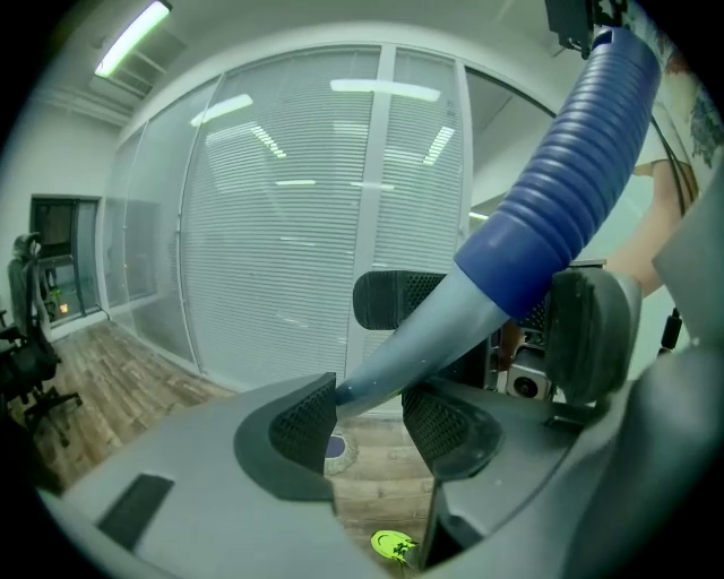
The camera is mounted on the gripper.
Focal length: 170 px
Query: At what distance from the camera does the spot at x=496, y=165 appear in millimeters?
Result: 2075
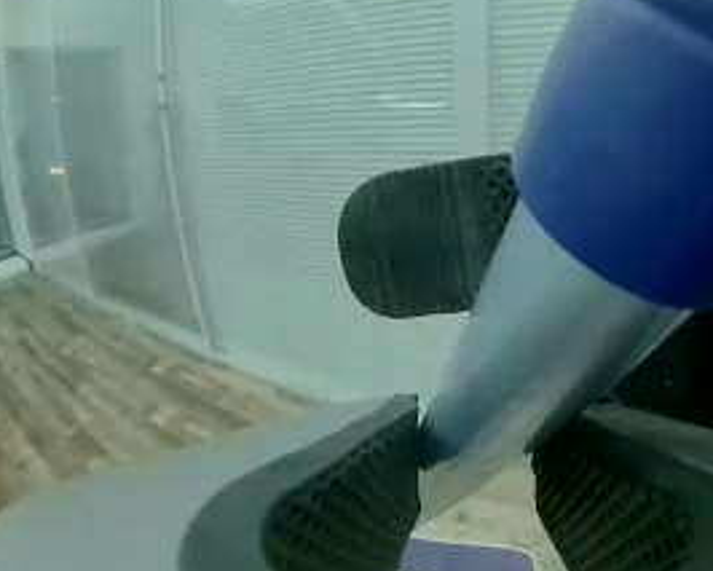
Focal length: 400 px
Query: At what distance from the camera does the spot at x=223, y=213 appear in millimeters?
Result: 1562
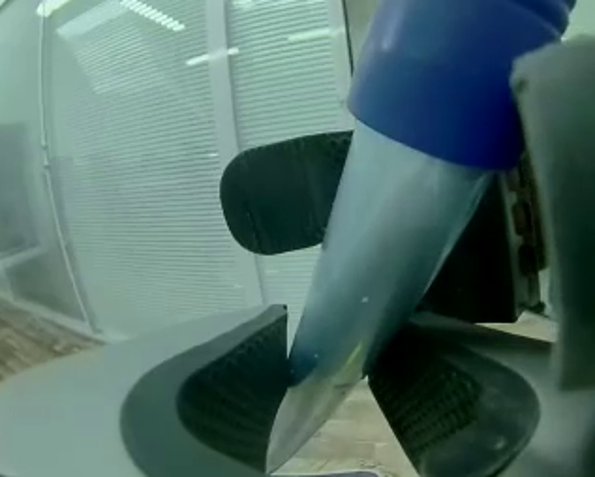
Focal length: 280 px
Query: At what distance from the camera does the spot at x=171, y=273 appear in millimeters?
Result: 1349
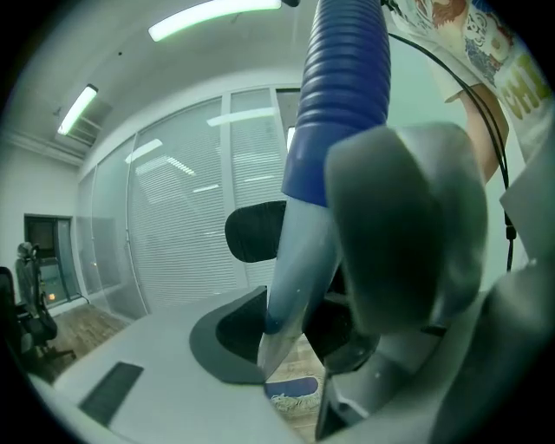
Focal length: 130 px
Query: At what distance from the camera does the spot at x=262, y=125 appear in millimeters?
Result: 990
